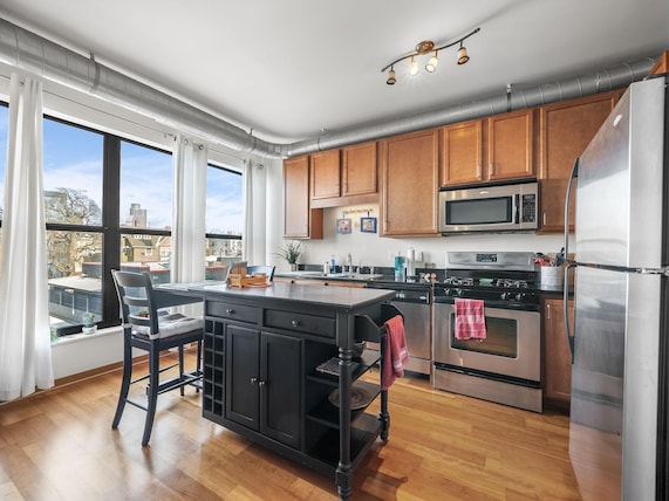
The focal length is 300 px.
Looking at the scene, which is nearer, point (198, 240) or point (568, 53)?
point (568, 53)

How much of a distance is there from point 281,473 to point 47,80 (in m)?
3.61

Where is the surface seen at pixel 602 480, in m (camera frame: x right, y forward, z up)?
(1.08, 1.20, -0.92)

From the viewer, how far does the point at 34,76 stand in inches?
99.7

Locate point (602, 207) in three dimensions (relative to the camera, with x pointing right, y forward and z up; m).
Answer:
(1.08, 1.21, 0.17)

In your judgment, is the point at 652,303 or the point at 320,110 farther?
the point at 320,110

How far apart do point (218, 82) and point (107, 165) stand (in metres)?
1.47

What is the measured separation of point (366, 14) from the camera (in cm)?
200

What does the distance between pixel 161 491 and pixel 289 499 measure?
0.67m

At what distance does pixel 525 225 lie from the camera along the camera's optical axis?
9.01 ft

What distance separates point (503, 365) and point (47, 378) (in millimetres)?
3784

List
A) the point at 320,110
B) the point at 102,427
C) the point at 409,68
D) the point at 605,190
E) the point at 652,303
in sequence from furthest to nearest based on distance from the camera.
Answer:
the point at 320,110
the point at 409,68
the point at 102,427
the point at 605,190
the point at 652,303

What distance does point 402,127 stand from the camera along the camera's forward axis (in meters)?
3.33

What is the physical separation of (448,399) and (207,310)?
6.85 feet

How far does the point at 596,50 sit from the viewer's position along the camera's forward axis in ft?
7.67

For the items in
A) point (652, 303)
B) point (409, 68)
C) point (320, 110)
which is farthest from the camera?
point (320, 110)

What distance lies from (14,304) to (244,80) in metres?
2.62

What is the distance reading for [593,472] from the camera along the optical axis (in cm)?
132

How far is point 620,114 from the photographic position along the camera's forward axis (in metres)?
1.08

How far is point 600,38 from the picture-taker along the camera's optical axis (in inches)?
86.1

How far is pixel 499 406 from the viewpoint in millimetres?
2469

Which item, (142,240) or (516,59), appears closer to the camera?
(516,59)

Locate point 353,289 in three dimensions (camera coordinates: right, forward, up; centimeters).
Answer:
(13, 205, -27)
